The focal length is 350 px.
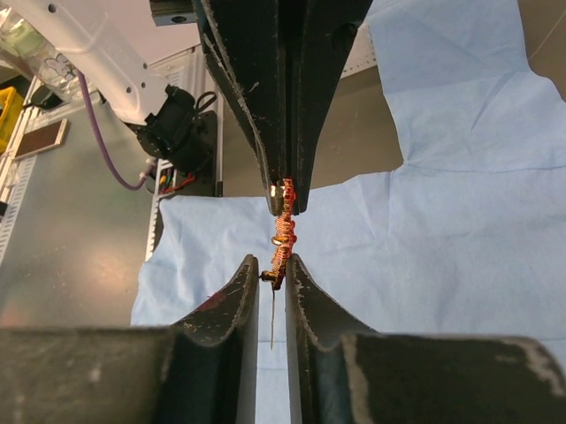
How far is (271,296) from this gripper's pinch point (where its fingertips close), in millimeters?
287

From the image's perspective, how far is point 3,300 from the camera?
597mm

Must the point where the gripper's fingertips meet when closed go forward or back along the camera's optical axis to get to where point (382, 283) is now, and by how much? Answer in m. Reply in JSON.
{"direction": "forward", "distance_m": 0.233}

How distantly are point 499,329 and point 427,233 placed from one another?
116mm

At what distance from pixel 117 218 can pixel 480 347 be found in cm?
62.8

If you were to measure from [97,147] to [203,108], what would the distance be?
257 millimetres

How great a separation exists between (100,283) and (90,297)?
2.5cm

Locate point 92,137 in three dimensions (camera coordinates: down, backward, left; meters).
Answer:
(-0.162, -0.717, 0.397)

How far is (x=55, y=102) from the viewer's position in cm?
83.1

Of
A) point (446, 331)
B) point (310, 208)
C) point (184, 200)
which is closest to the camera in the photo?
point (446, 331)

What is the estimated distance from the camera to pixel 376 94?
1.652 feet

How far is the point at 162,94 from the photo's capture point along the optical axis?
435 mm

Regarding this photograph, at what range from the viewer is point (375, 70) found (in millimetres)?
523

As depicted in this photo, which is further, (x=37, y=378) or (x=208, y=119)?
(x=208, y=119)

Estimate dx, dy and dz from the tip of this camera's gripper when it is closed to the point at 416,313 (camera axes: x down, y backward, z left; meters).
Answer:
(0.081, -0.207, -0.142)

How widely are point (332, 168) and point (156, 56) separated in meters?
0.512

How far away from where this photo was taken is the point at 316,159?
0.492m

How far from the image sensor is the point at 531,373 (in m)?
0.032

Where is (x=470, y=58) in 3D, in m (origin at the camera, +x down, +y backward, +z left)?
(-0.195, -0.426, -0.233)

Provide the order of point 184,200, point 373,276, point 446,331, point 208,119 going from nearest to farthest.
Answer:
point 446,331 < point 373,276 < point 184,200 < point 208,119

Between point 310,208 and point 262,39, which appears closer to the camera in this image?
point 262,39

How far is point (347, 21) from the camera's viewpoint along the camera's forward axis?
0.097m

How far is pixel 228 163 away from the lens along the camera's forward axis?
0.550 m

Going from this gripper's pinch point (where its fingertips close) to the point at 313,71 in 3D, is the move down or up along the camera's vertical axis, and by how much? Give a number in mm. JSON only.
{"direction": "up", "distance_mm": 65}

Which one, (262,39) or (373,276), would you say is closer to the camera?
(262,39)

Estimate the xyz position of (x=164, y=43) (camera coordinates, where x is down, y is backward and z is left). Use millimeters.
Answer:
(-358, -717, 248)

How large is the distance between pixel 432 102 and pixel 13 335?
483 mm
